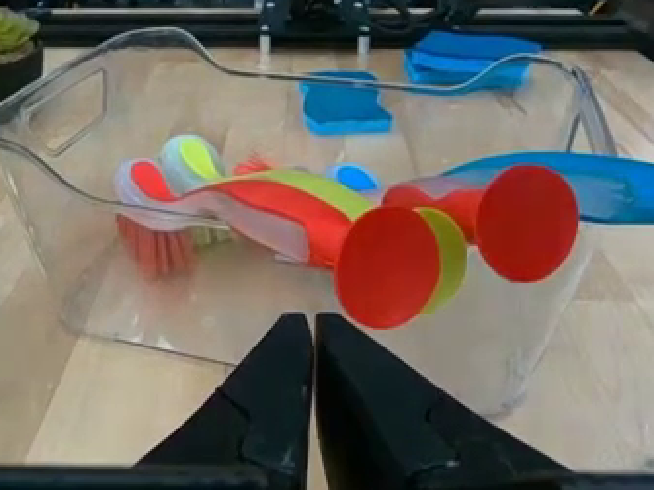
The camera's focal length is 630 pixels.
Question: The spot at pixel 434,414 closer than 5 cm to the lens? Yes or no?
Answer: No

Question: What's the camera's distance to the spot at pixel 278,350? Give it in cm. Just the number.
Answer: 9.0

Question: For the spot at pixel 110,428 and the spot at pixel 348,401, which is farther from the camera?
Answer: spot at pixel 110,428

